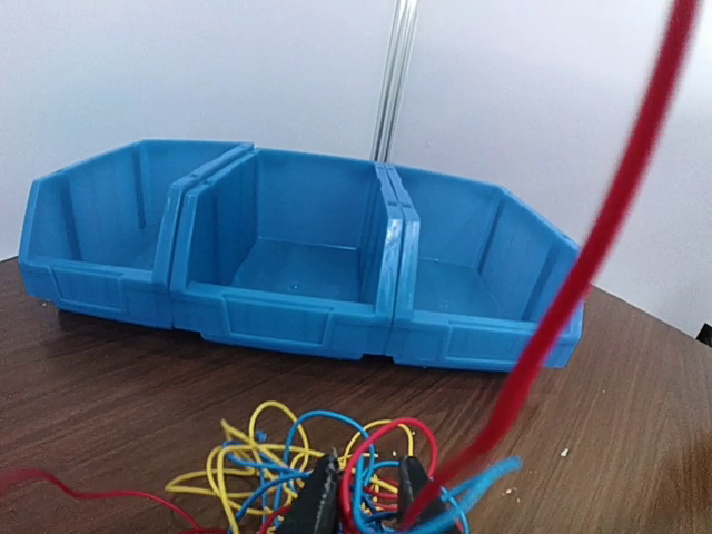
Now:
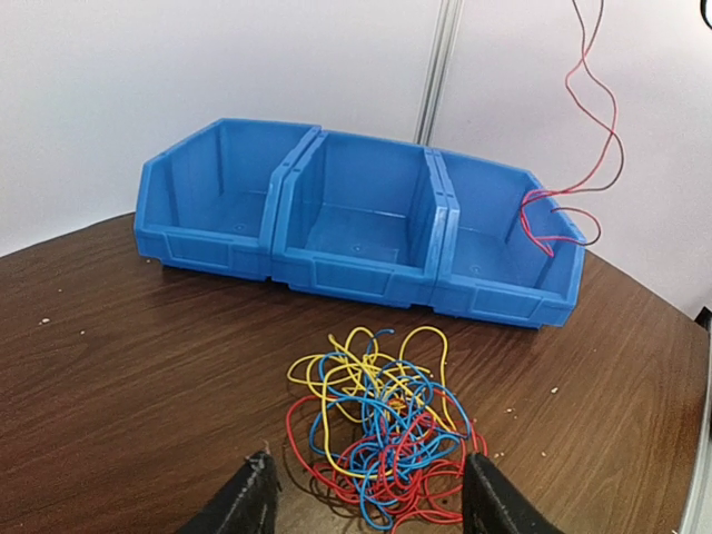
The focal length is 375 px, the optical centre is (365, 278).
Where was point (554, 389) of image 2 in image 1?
[564, 451]
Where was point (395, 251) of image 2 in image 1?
[340, 288]
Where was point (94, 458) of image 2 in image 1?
out of view
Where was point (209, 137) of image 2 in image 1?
[124, 159]
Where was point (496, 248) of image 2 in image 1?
[468, 279]
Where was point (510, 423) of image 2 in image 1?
[511, 510]
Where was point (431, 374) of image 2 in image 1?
[393, 451]
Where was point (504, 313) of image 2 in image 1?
[489, 357]
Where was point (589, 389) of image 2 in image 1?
[606, 444]
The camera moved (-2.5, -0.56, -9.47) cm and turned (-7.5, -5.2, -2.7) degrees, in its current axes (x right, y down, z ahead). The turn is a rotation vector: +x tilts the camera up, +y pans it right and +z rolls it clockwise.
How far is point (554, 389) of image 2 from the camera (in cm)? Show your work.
Same point in image 1: (564, 451)
Lens distortion: too large to triangulate
Depth ~ 31.6 cm
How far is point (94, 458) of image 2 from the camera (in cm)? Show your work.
Same point in image 1: out of view, so can't triangulate
Depth ~ 19.6 cm
